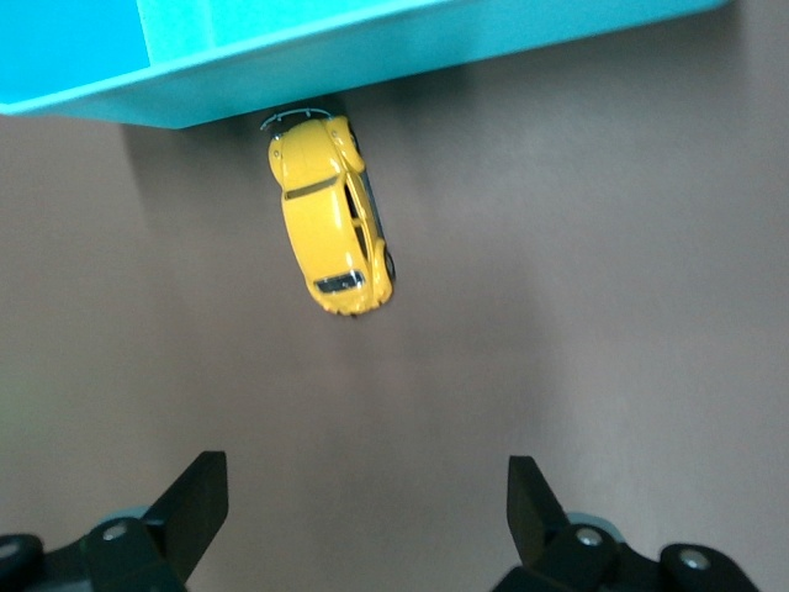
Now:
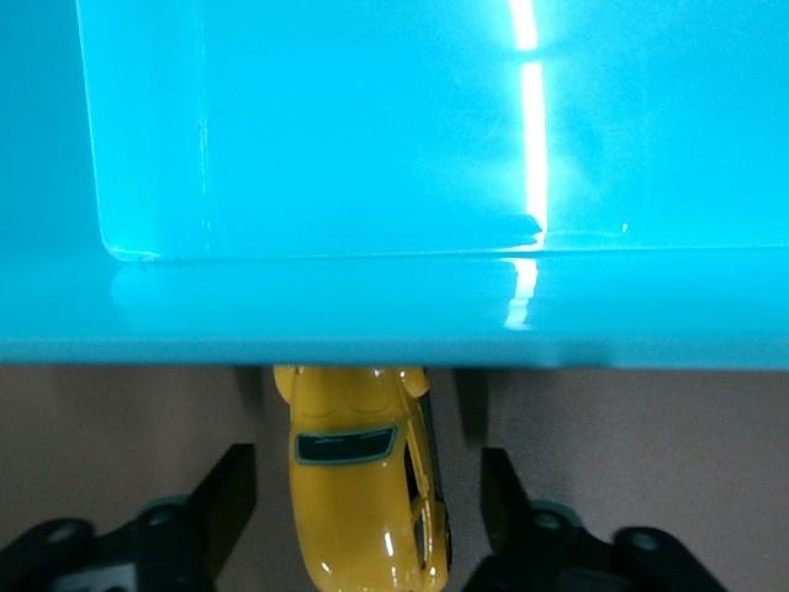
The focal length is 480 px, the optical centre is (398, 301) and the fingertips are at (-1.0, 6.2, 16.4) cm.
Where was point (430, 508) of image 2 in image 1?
[369, 231]
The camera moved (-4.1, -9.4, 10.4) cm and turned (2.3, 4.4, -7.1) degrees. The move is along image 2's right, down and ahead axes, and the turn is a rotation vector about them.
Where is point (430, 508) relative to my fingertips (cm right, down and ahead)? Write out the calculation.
Same point in image 1: (369, 231)
Lens distortion: small
Without the rotation = (369, 231) rotated by (-2.3, -4.4, 7.1) degrees = (340, 245)
Parallax in y = 245 - 508 = -263 px
Pixels from centre = 245 - 301 = -56 px
Depth = (focal length × move down - pixels from centre × move ahead) / parallax = (480 × (-9.4) - (-56) × 10.4) / (-263) = (-4512 - (-582.4)) / (-263) = -3929.6 / (-263) = 14.9 cm
Right of the camera = (x - centre x) × depth / focal length = (430 - 398) × 14.9 / 480 = 1.0 cm
Down from the camera = (y - centre y) × depth / focal length = (508 - 301) × 14.9 / 480 = 6.4 cm
From the fingertips = (right, down, depth) - fingertips = (1.0, 6.4, 14.9) - (-1.0, 6.2, 16.4) = (2.0, 0.2, -1.5) cm
Between the fingers? maybe
